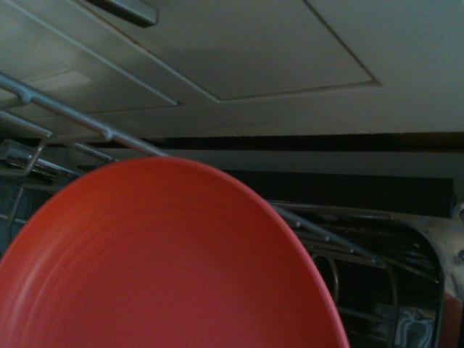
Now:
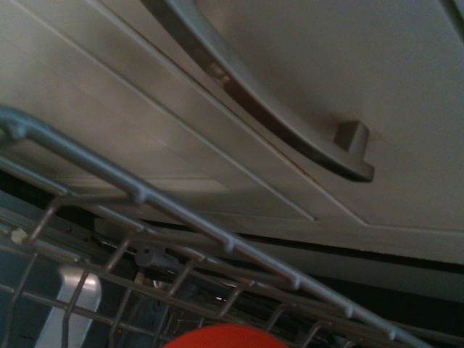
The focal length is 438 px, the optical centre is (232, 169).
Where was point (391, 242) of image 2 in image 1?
[249, 120]
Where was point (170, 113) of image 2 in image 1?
out of view
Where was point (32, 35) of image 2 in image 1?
out of view
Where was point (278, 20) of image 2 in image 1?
out of view
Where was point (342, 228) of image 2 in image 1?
[206, 111]
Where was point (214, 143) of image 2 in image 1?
[41, 16]
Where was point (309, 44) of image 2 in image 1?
out of view
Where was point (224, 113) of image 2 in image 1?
out of view
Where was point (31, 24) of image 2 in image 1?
out of view
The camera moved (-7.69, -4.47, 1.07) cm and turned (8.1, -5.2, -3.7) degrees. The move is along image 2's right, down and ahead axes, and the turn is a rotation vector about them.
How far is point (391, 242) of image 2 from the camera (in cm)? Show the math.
In image 1: (249, 120)
Lens distortion: small
Corrected for the turn = (249, 120) rotated by (-8.1, 5.2, 3.7) degrees = (290, 184)
Shift in x = 290 − 391 = -101 px
Pixels from centre = 290 − 232 = 58 px
Depth = (focal length × move right − pixels from centre × move ahead) / shift = (438 × (-7.69) − 58 × 1.07) / (-101) = (-3368.22 − 62.06) / (-101) = -3430.28 / (-101) = 34.0 cm
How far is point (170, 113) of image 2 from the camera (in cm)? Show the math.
In image 1: out of view, so can't triangulate
Estimated depth ≈ 27.0 cm
